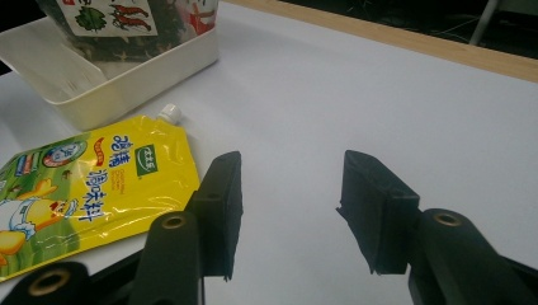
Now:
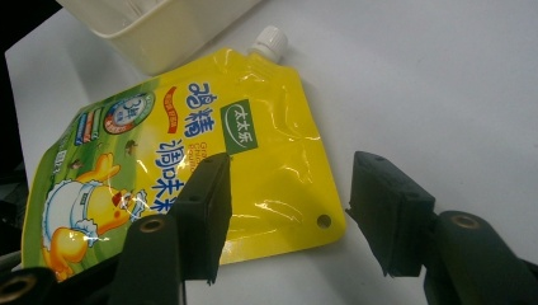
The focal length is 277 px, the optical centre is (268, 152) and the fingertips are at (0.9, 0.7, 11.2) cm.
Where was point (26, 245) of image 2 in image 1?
out of view
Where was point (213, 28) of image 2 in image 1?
[134, 103]
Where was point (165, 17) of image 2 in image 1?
[100, 94]
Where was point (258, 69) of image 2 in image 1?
[161, 127]
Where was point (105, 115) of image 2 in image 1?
[44, 155]
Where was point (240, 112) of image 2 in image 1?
[148, 151]
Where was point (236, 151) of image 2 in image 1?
[143, 174]
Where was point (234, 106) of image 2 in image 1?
[144, 148]
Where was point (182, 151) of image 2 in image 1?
[106, 176]
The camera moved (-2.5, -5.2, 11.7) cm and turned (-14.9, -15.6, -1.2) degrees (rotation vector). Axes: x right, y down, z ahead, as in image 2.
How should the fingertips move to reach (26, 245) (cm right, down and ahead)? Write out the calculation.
Same point in image 1: out of view, so can't triangulate
Depth ≈ 17.6 cm
Right of the camera ≈ -15.6 cm
Down from the camera ≈ 6.0 cm
Offset = (right, down, depth) - fingertips = (-15.6, 6.0, 17.6) - (0.9, 0.7, 11.2) = (-16.5, 5.3, 6.4) cm
Between the fingers? no
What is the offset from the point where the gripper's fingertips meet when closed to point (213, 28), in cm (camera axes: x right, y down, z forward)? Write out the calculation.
Same point in image 1: (134, 103)
Lens distortion: small
Without the rotation = (134, 103) rotated by (14.9, 15.6, 1.2) degrees = (213, 29)
Shift in y = 29 - 28 = 1 px, too small to triangulate
Depth ≈ 21.9 cm
Right of the camera = (x - centre x) · depth / focal length = (213 - 268) · 21.9 / 277 = -4.3 cm
Down from the camera = (y - centre y) · depth / focal length = (28 - 152) · 21.9 / 277 = -9.8 cm
Offset = (right, down, depth) - fingertips = (-4.3, -9.8, 21.9) - (0.9, 0.7, 11.2) = (-5.2, -10.5, 10.7) cm
Between the fingers? no
